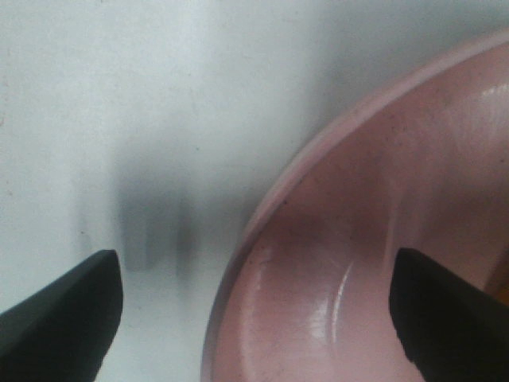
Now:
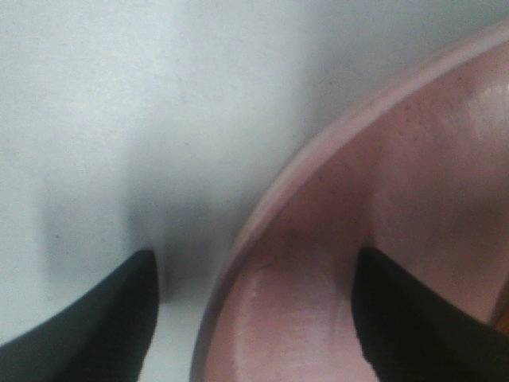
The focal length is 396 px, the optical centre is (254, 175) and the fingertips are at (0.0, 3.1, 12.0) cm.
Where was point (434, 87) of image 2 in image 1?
[412, 99]
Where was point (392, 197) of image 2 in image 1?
[382, 195]
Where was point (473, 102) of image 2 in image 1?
[451, 111]
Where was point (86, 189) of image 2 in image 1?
[107, 189]
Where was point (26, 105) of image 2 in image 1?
[58, 114]
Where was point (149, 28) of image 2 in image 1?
[165, 46]
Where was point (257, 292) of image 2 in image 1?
[261, 286]
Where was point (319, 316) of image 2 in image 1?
[317, 306]
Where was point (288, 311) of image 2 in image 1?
[289, 304]
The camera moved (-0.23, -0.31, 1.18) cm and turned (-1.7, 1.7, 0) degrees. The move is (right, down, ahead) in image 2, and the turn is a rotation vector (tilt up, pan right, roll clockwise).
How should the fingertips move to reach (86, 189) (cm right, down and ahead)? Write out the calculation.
In image 1: (107, 189)
Lens distortion: small
Without the rotation = (107, 189) rotated by (1.7, -1.7, 0) degrees = (94, 177)
Disparity in y = 177 - 189 = -12 px
Pixels from centre = 177 - 175 = 2 px
Depth = (focal length × move down - pixels from centre × move ahead) / disparity = (396 × (-0.31) - 2 × 1.18) / (-12) = (-122.76 - 2.36) / (-12) = -125.12 / (-12) = 10.4 cm
Right of the camera = (x - centre x) × depth / focal length = (86 - 254) × 10.4 / 396 = -4.4 cm
Down from the camera = (y - centre y) × depth / focal length = (189 - 175) × 10.4 / 396 = 0.4 cm
From the fingertips = (right, down, depth) - fingertips = (-4.4, 0.4, 10.4) - (0.0, 3.1, 12.0) = (-4.4, -2.7, -1.6) cm
Is that point where the fingertips would close? no
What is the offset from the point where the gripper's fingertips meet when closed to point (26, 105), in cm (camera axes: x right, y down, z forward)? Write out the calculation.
In image 1: (58, 114)
Lens distortion: small
Without the rotation = (58, 114) rotated by (1.7, -1.7, 0) degrees = (42, 101)
Disparity in x = 42 - 26 = 16 px
Pixels from centre = 42 - 254 = -212 px
Depth = (focal length × move right - pixels from centre × move ahead) / disparity = (396 × (-0.23) - (-212) × 1.18) / 16 = (-91.08 - (-250.16)) / 16 = 159.08 / 16 = 9.9 cm
Right of the camera = (x - centre x) × depth / focal length = (26 - 254) × 9.9 / 396 = -5.7 cm
Down from the camera = (y - centre y) × depth / focal length = (105 - 175) × 9.9 / 396 = -1.8 cm
From the fingertips = (right, down, depth) - fingertips = (-5.7, -1.8, 9.9) - (0.0, 3.1, 12.0) = (-5.7, -4.9, -2.1) cm
Is that point where the fingertips would close? no
